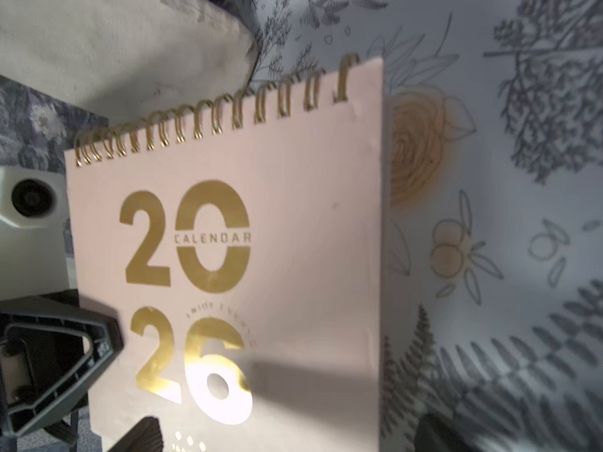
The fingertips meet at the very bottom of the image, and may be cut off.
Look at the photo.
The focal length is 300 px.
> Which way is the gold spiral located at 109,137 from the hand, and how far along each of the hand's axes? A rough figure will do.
3in left, 3in up, 2in forward
